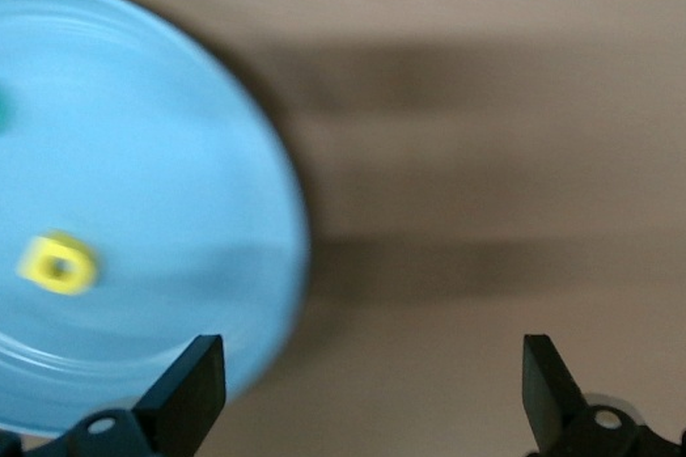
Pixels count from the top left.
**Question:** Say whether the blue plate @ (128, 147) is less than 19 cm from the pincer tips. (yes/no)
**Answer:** yes

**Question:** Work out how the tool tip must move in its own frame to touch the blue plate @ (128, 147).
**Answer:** left 10.3 cm, up 6.1 cm, forward 4.6 cm

